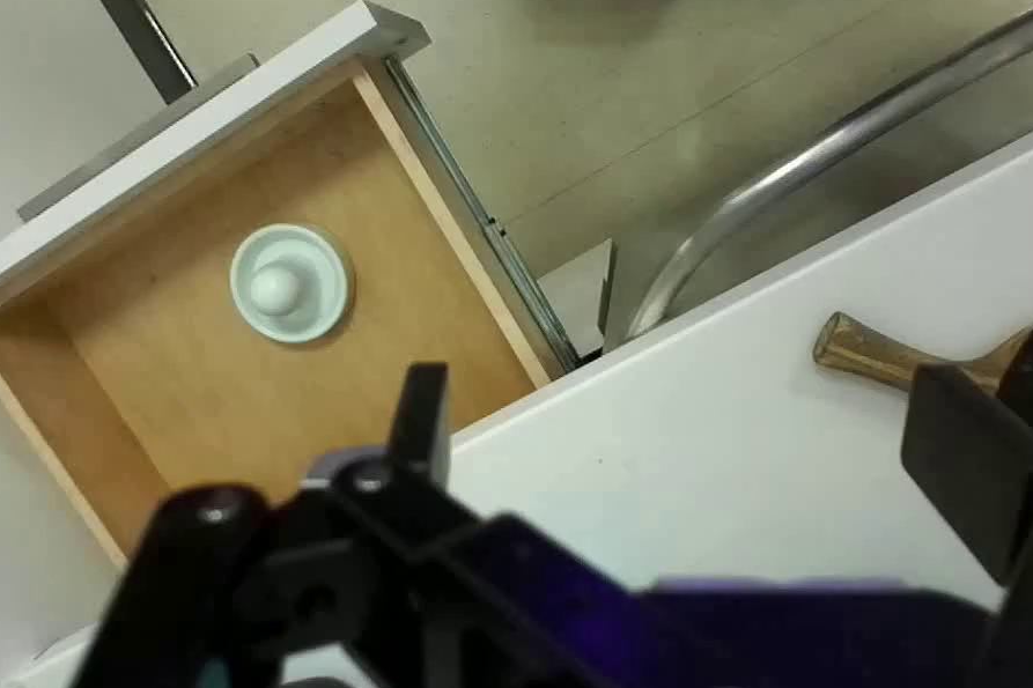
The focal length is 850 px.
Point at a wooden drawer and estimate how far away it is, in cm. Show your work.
Position in the image: (157, 399)
Endpoints: (42, 457), (466, 183)
Size in the image = √((466 − 42)² + (457 − 183)²) = 505 px
Real size ≈ 40.4 cm
Distance = focal length × real size ÷ size in the image = 850 × 40.4 ÷ 505 = 68.0 cm
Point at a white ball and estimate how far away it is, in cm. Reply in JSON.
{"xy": [275, 281], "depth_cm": 69.0}
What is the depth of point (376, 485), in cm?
11.3
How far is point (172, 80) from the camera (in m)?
1.506
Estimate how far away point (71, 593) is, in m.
0.736
